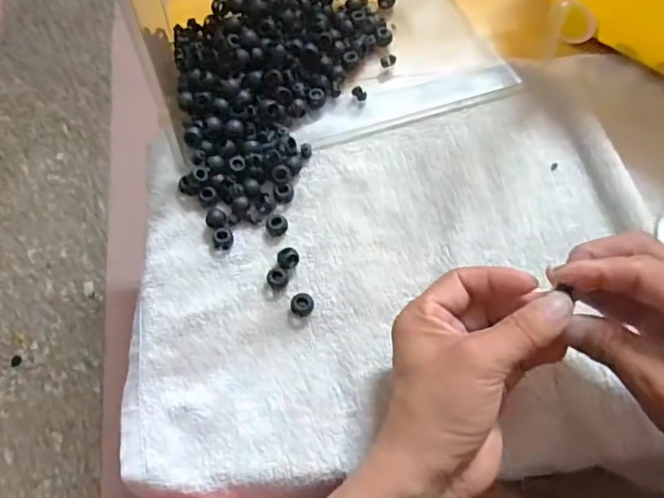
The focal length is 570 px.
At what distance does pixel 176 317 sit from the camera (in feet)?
1.265

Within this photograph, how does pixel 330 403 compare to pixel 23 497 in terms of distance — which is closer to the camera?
pixel 330 403

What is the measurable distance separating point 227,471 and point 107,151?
2.695ft

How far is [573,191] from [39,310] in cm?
81.1

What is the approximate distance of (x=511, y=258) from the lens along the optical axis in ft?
1.364

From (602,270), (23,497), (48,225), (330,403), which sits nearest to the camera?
(602,270)

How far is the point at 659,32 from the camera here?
446mm

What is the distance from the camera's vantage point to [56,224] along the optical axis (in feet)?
3.164

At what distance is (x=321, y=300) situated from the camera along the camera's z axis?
0.396 metres

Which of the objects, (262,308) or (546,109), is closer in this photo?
(262,308)

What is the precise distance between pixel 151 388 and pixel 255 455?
0.081 m

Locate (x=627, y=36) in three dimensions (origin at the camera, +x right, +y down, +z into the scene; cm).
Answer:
(23.0, -16.8, 46.2)

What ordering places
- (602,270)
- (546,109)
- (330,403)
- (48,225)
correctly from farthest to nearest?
(48,225), (546,109), (330,403), (602,270)

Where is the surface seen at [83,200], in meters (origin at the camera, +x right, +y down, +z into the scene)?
(-0.449, -0.087, 0.981)

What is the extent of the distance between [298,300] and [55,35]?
104.0cm

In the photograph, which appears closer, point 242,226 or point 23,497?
point 242,226

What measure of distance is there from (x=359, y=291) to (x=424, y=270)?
48 millimetres

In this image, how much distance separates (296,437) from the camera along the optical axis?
0.362m

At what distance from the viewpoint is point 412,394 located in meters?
0.304

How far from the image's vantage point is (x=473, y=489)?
0.306 metres

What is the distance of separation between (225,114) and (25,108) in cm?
84.7

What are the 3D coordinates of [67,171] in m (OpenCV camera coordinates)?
(-0.493, -0.144, 1.006)

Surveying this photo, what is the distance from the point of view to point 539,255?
0.418 m
